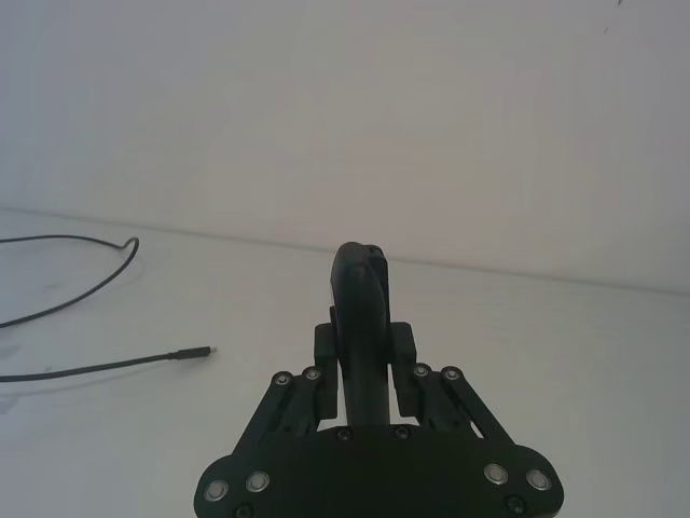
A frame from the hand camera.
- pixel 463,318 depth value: 19.2 in.
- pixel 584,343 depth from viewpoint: 18.0 in.
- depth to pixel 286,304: 19.8 in.
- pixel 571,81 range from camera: 19.3 in.
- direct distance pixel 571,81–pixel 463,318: 12.0 in.
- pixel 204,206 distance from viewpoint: 27.4 in.
